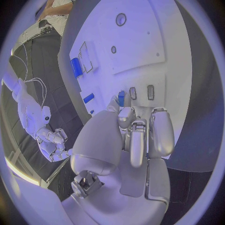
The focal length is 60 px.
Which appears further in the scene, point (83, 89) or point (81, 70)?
point (83, 89)

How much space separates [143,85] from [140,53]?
0.046 metres

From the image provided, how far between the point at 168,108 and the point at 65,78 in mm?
614

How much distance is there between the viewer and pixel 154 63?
0.081 metres

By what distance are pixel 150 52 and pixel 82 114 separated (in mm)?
522

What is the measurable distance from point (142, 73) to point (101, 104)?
15.6 cm

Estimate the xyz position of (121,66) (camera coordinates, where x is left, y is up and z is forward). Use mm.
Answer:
(-16, 77, 116)

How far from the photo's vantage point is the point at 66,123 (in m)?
0.914

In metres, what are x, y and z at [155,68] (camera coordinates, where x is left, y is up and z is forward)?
(-0.071, 0.062, 0.084)

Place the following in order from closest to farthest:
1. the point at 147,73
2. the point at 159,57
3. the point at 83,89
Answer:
1. the point at 159,57
2. the point at 147,73
3. the point at 83,89

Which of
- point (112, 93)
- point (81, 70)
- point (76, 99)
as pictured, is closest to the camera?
point (112, 93)

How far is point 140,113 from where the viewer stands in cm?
15.2

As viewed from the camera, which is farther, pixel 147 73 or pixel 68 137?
pixel 68 137

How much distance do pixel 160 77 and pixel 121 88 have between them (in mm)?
86

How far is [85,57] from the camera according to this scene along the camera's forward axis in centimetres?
15.1

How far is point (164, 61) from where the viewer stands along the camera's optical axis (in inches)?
2.61

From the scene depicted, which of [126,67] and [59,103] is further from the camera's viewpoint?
[59,103]

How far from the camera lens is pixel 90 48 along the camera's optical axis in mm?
131

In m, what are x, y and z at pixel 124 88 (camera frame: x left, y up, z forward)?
(-0.025, 0.045, 0.139)

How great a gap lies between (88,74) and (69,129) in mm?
1099

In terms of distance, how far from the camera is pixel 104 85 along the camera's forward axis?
0.177 metres

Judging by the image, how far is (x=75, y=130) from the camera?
1.079 metres

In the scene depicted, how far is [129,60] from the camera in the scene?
100mm
